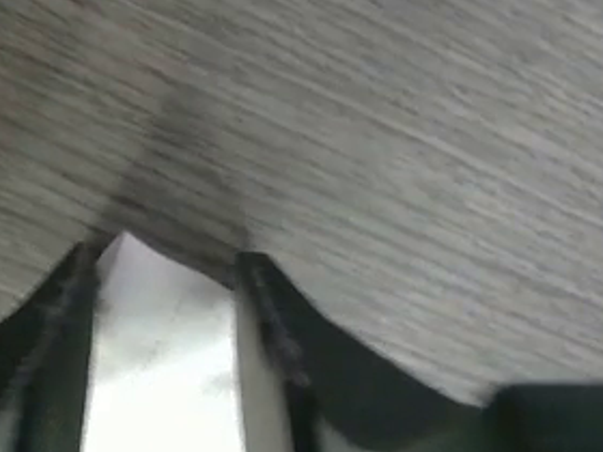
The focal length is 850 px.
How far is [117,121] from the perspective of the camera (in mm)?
146

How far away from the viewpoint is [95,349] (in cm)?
16.0

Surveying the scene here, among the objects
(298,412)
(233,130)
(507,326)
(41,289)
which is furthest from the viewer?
(507,326)

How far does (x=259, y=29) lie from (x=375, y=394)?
78 millimetres

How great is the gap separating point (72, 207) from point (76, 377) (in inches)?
1.67

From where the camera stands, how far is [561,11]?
156 millimetres

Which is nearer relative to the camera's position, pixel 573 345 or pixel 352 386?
pixel 352 386

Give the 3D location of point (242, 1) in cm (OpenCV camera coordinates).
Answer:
(-1.0, -3.9, 14.3)

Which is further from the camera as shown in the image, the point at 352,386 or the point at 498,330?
the point at 498,330

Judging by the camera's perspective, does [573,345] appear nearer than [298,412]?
No

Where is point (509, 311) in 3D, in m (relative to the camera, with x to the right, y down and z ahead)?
(0.041, 0.017, 0.177)

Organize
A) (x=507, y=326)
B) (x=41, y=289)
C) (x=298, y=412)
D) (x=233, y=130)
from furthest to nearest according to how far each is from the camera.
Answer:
(x=507, y=326) → (x=233, y=130) → (x=41, y=289) → (x=298, y=412)

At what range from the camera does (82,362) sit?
0.415 ft

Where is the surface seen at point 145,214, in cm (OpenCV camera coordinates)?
(-2.9, -0.2, 15.3)

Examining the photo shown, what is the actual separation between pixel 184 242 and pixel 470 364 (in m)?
0.065

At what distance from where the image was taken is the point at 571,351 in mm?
183

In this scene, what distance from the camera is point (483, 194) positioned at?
16.6 cm

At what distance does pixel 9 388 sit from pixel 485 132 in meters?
0.105

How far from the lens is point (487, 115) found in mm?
161

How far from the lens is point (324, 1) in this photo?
0.146 meters

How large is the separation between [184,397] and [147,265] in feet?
0.096

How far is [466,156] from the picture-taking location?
0.163m

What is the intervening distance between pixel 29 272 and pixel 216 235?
0.035m
